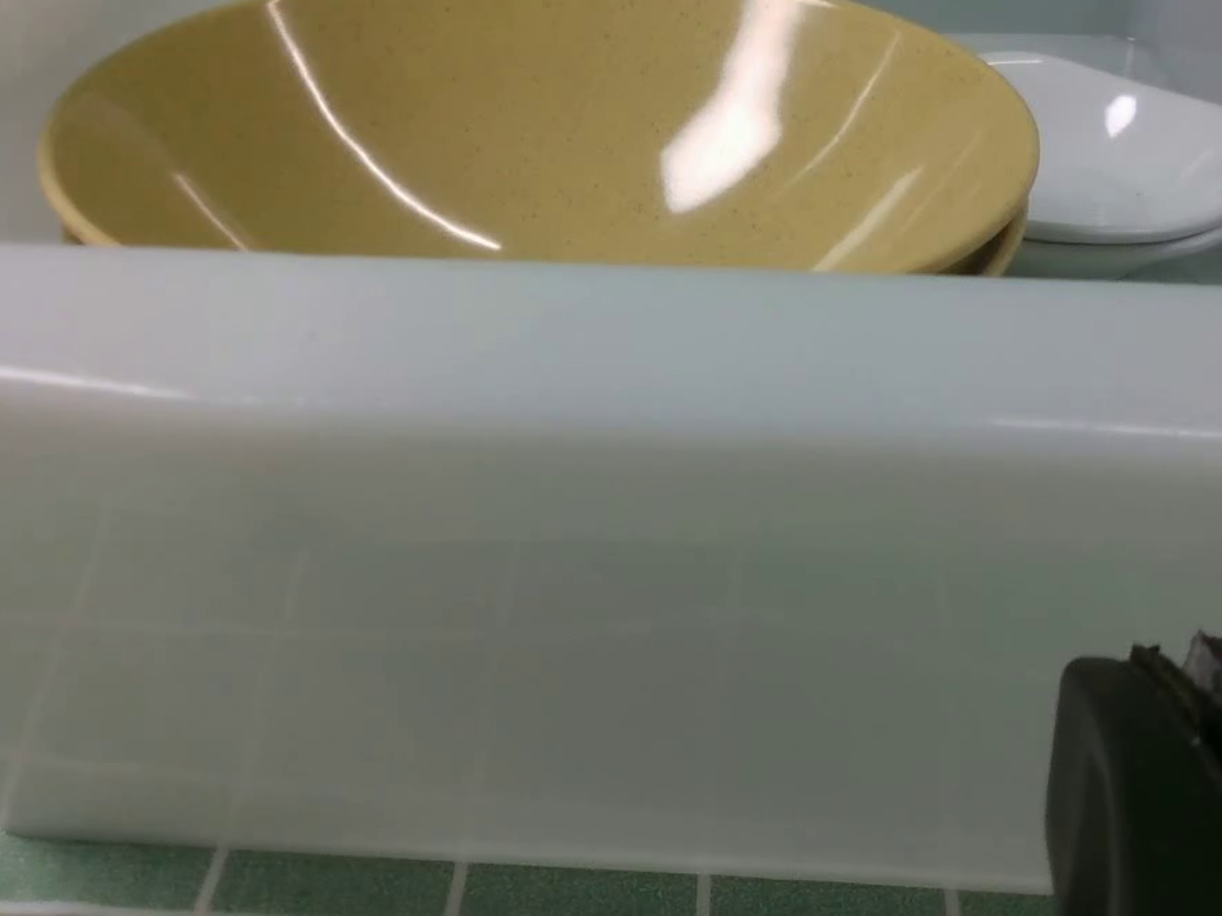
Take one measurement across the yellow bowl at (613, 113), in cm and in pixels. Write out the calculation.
Real size ≈ 22.3 cm
Edge pixels: (64, 95), (1035, 128)
Apparent size = √((1035 − 64)² + (128 − 95)²) = 972 px
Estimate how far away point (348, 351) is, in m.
0.14
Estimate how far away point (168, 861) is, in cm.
25.0
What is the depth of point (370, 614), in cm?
17.2
